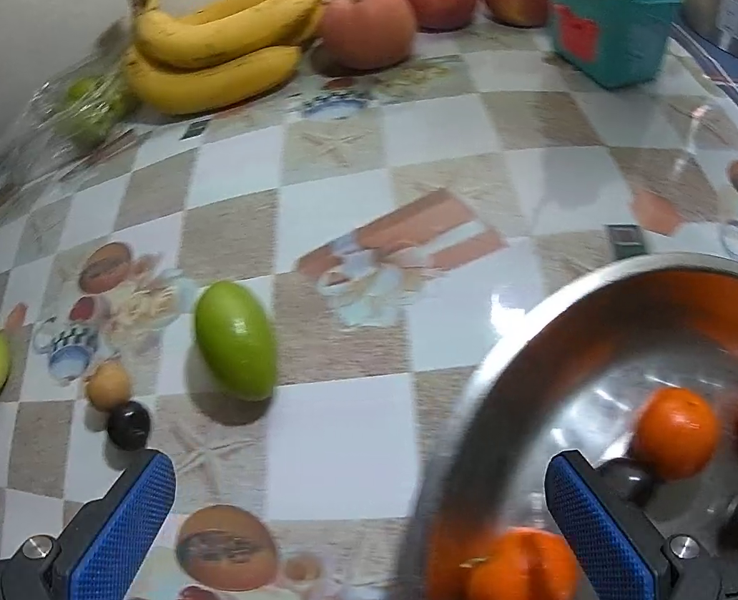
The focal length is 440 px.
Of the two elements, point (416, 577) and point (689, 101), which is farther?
point (689, 101)

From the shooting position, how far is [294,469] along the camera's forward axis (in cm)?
17.8

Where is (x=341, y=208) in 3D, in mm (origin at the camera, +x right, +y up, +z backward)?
(-15, 51, -241)

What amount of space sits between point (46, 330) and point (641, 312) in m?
0.36

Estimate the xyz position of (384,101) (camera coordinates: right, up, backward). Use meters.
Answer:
(0.011, 0.136, -0.280)

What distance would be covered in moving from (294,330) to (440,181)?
0.11 meters

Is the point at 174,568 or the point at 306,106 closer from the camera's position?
the point at 174,568

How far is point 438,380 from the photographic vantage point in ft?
0.61

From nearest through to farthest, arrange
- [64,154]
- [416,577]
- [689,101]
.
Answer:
[416,577]
[689,101]
[64,154]

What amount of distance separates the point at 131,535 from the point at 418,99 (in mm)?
287

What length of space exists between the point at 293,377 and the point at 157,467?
0.351 ft

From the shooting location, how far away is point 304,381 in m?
0.20

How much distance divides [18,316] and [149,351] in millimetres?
161

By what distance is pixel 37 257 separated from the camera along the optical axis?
0.958ft

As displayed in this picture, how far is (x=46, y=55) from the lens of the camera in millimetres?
365

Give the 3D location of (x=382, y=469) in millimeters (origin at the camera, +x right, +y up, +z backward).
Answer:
(6, -70, -171)

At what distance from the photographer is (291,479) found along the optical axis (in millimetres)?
176

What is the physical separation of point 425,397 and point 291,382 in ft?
0.20

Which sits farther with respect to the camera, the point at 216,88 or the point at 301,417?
the point at 216,88

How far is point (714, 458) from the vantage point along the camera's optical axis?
0.457ft

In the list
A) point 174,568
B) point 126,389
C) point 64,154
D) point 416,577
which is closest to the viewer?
point 416,577

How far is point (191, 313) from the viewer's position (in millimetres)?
229

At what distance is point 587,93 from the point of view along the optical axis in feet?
0.84
